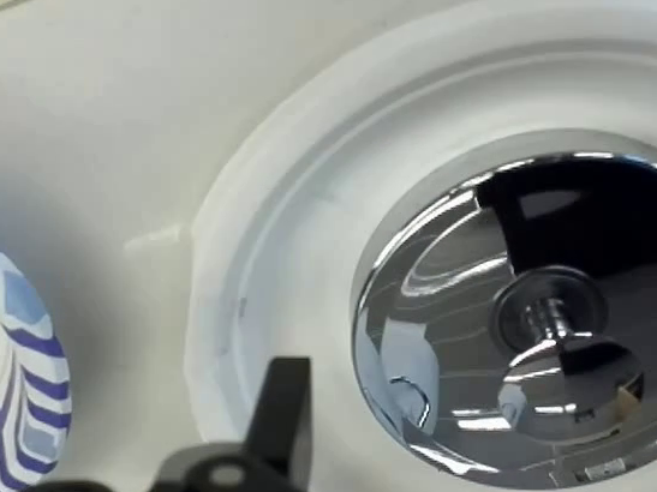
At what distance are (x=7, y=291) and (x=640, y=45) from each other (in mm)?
176

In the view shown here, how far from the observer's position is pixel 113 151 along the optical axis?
0.258 meters

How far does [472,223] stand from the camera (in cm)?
26.1

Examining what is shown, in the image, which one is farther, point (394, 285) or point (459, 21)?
point (394, 285)

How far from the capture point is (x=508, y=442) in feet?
0.997

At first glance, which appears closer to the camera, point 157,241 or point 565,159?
point 565,159

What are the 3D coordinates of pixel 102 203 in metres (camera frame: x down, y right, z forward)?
(-0.012, -0.066, 0.266)

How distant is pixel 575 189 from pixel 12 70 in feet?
0.526

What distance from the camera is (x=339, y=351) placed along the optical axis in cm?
29.0

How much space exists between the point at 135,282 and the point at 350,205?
2.88 inches

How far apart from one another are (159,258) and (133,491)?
10.2 centimetres

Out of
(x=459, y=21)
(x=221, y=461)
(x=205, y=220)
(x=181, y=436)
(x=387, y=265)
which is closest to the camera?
(x=221, y=461)

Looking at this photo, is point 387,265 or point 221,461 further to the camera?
point 387,265

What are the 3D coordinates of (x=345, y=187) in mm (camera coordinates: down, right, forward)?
(-17, 5, 256)

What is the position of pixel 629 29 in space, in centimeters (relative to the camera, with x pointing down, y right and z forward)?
(-5.5, 7.6, 22.2)

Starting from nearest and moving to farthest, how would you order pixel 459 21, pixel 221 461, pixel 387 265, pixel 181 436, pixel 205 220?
pixel 221 461
pixel 459 21
pixel 205 220
pixel 387 265
pixel 181 436

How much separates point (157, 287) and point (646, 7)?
0.535 feet

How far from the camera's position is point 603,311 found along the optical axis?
0.275 m

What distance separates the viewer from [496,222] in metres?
0.261

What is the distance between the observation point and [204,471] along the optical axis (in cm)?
11.4

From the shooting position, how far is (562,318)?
277mm

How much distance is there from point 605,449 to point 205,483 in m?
0.226

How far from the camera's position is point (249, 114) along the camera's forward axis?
25.1cm
